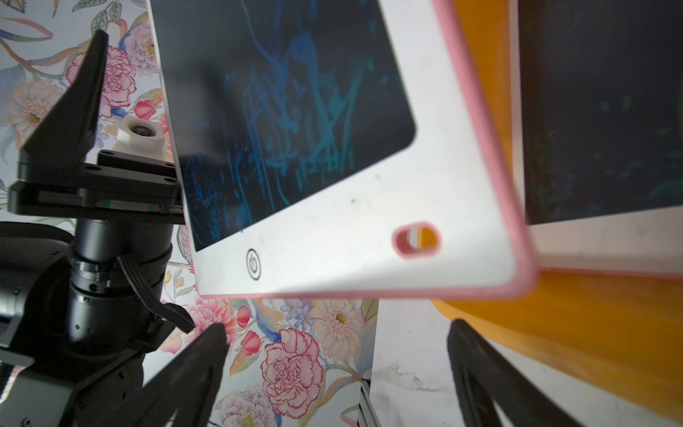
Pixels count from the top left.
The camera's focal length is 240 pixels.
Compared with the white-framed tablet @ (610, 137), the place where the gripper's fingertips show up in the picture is lower.
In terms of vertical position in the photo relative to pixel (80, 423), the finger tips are further up.
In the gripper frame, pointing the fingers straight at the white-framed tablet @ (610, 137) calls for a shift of 15 cm to the right and 6 cm up.
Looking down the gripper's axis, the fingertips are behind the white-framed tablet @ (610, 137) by 7 cm.
